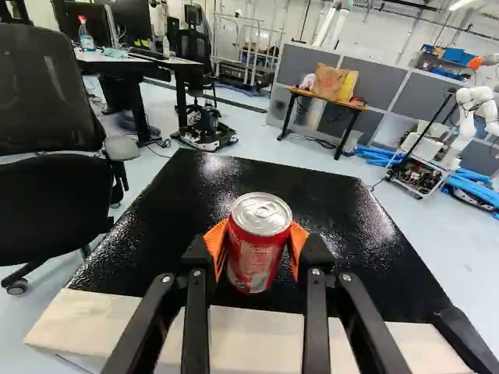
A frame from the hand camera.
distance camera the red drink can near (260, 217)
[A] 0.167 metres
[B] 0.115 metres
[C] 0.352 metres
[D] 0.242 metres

A

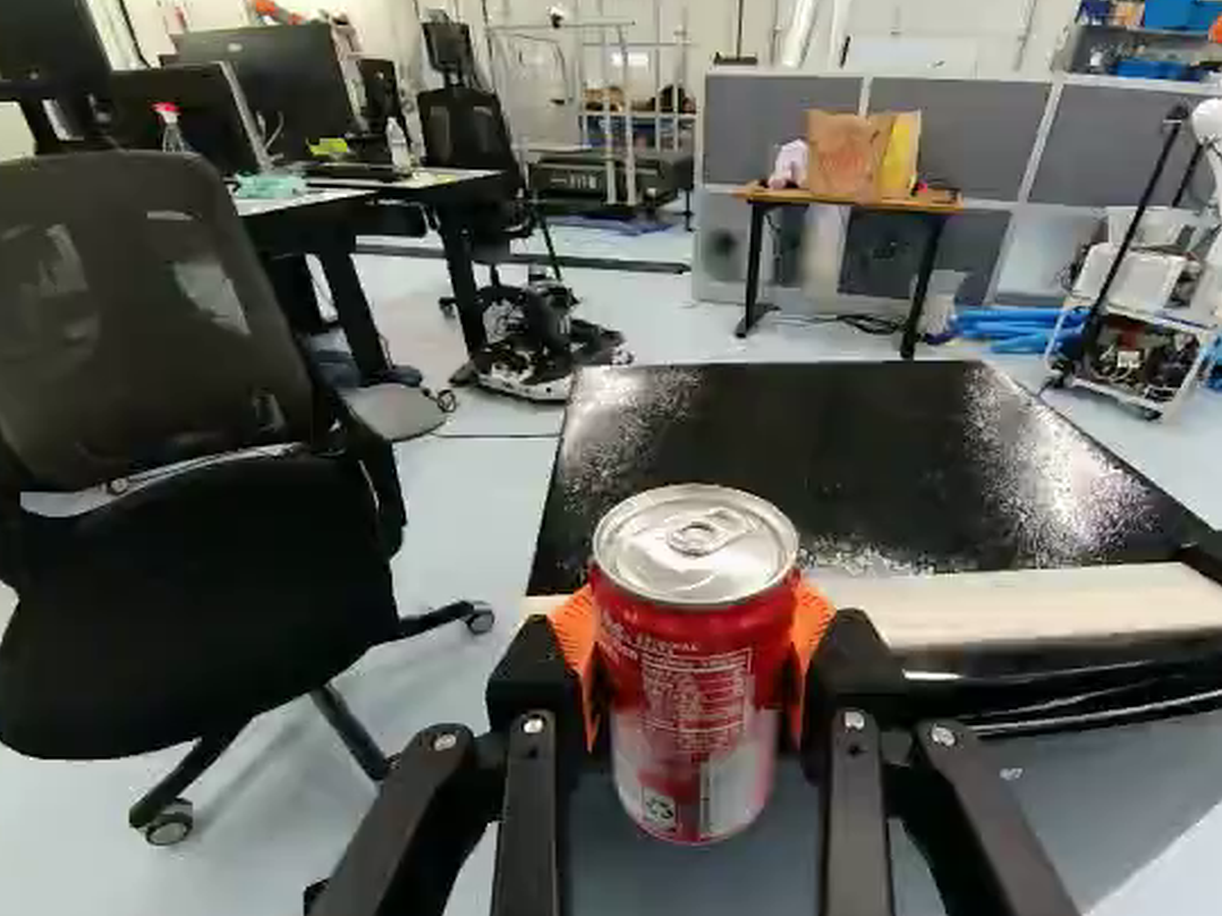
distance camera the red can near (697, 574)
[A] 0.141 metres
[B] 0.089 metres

A

